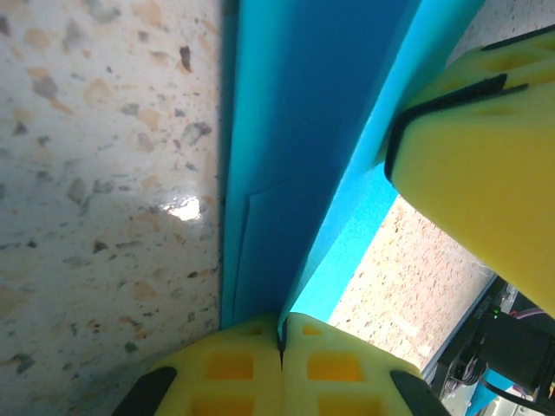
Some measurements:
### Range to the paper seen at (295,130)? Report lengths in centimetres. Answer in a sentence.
In camera coordinates, the paper seen at (295,130) has a depth of 6.7 cm.

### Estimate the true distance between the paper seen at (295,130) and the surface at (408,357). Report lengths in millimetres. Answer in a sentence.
The estimated distance from the surface at (408,357) to the paper seen at (295,130) is 210 mm.

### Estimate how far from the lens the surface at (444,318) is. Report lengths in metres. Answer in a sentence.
The camera sees the surface at (444,318) at a depth of 0.265 m.

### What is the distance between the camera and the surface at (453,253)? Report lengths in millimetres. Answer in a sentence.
Seen from the camera, the surface at (453,253) lies at a depth of 218 mm.

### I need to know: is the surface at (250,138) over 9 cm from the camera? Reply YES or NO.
NO

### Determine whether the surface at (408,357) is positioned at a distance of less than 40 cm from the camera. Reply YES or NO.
YES

